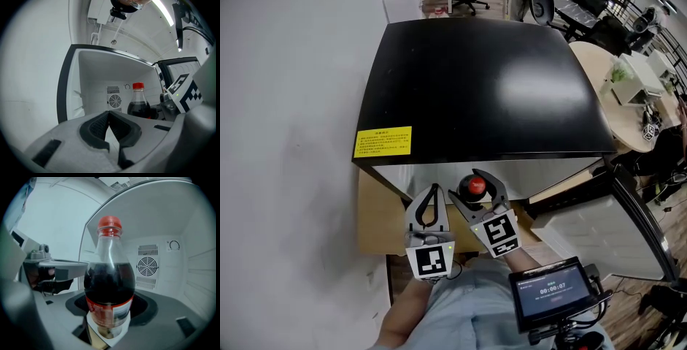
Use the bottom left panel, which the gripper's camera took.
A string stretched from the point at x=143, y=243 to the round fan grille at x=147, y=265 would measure 4.1 inches.
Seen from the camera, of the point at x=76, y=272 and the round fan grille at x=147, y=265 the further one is the round fan grille at x=147, y=265.
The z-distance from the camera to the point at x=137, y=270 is 8.6 inches.
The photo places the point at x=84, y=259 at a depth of 7.1 inches.
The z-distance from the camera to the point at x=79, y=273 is 3.5 inches.
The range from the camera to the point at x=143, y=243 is 8.1 inches.
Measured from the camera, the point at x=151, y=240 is 7.0 inches away.
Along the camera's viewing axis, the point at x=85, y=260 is 7.2 inches out.
